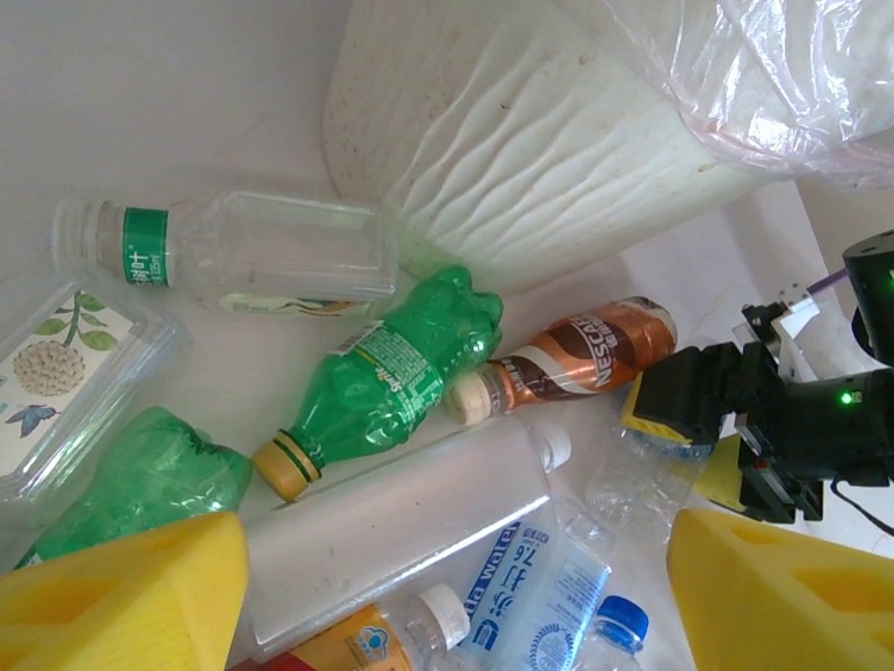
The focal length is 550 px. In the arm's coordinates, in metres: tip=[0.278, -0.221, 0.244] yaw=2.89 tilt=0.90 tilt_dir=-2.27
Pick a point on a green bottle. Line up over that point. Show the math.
Green bottle: pixel (373, 387)
Spot straight below the gripper: (269, 532)
Offset right in the image ≈ 0.043 m
Offset up in the image ≈ 0.068 m
Image right, in the arm's axes = (cos(yaw), sin(yaw)) = (cos(2.89), sin(2.89)) = (-0.969, 0.249)
Image up, in the arm's axes = (-sin(yaw), cos(yaw)) = (-0.249, -0.969)
Move = offset right × image right + offset up × image up = 0.043 × (-0.969, 0.249) + 0.068 × (-0.249, -0.969) = (-0.059, -0.055) m
Goal = tip + move = (0.278, -0.221) + (-0.059, -0.055) = (0.219, -0.276) m
Length of the move = √((-0.059)² + (-0.055)²) = 0.081 m
Already lined up (within 0.02 m)? 0.081 ≥ 0.02, so no
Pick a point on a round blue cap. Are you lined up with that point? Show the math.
Round blue cap: pixel (619, 608)
Spot straight below the gripper: (269, 532)
Offset right in the image ≈ 0.223 m
Offset up in the image ≈ -0.048 m
Image right, in the arm's axes = (cos(yaw), sin(yaw)) = (cos(2.89), sin(2.89)) = (-0.969, 0.249)
Image up, in the arm's axes = (-sin(yaw), cos(yaw)) = (-0.249, -0.969)
Move = offset right × image right + offset up × image up = 0.223 × (-0.969, 0.249) + (-0.048) × (-0.249, -0.969) = (-0.204, 0.102) m
Goal = tip + move = (0.278, -0.221) + (-0.204, 0.102) = (0.074, -0.119) m
Length of the move = √((-0.204)² + 0.102²) = 0.228 m
Lined up (within 0.02 m)? 0.228 ≥ 0.02, so no
